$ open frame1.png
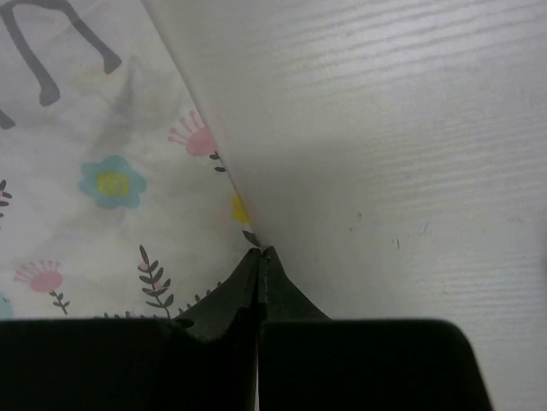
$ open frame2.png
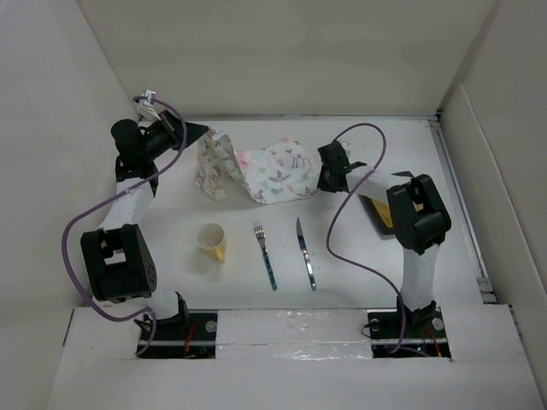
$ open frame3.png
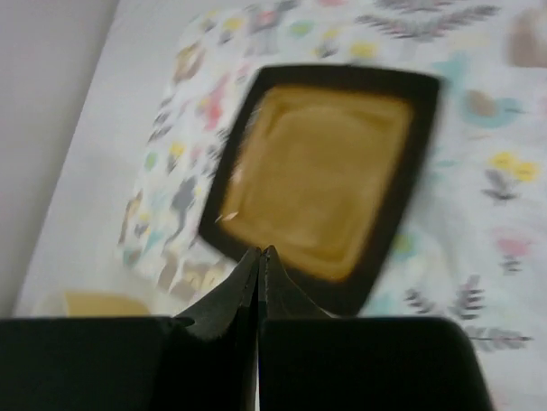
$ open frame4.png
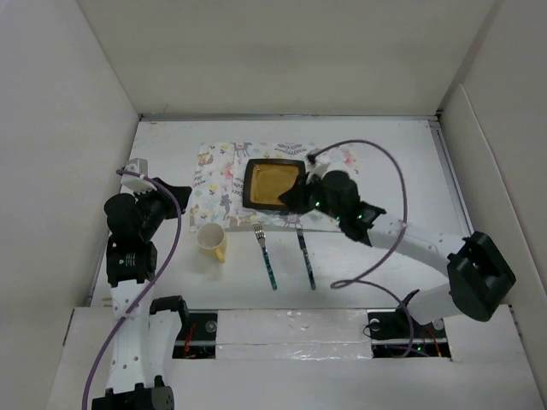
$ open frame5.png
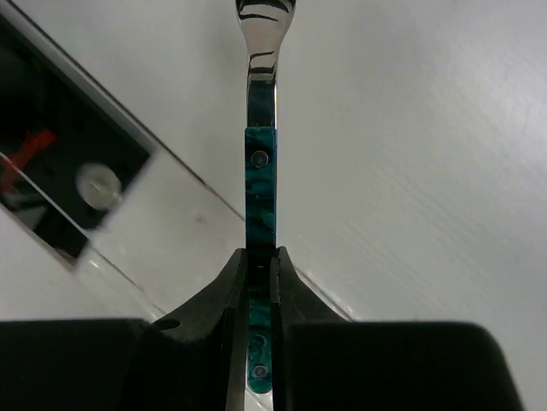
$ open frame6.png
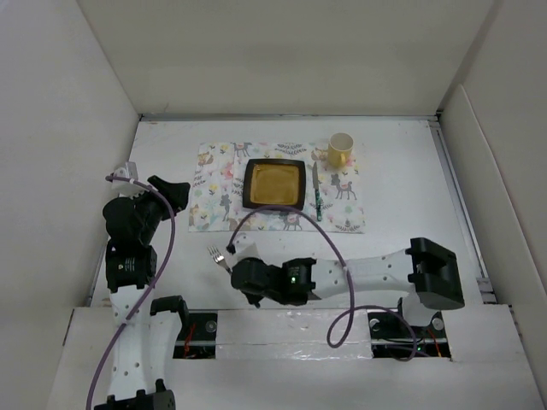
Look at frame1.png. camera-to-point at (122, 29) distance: 0.14 m
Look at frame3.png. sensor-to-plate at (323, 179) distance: 0.31 m
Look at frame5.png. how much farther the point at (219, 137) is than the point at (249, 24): 0.10 m
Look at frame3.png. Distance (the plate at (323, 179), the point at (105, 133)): 0.43 m
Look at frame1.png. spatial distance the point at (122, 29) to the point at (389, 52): 0.10 m
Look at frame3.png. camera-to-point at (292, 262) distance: 0.31 m
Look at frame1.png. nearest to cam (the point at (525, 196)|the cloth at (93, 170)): the point at (525, 196)
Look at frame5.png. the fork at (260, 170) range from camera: 0.12 m
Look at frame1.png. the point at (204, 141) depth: 0.14 m
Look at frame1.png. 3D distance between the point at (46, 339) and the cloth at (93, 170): 0.13 m
